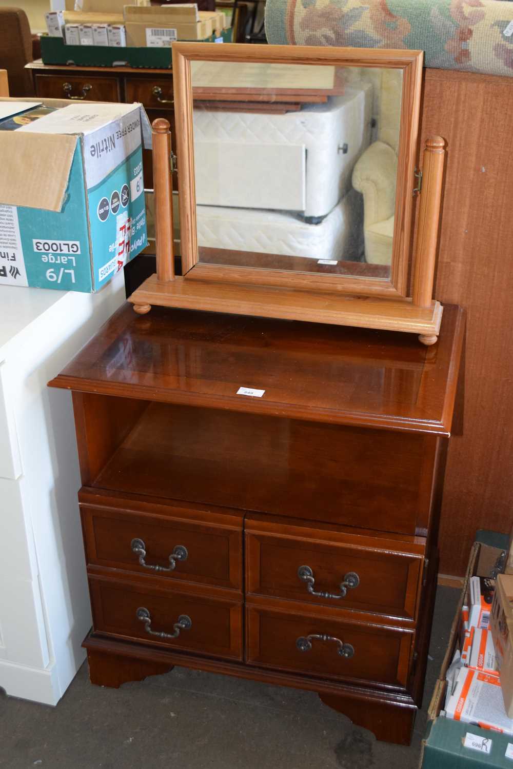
the mahogany chest of drawers width, estimated ... 0.8 m
width of the mirror glass ... 0.4 m
the green box located at 112,54 max extent ... 0.6 m
further back: the mahogany chest of drawers or the cardboard box located at 165,23 ... The cardboard box
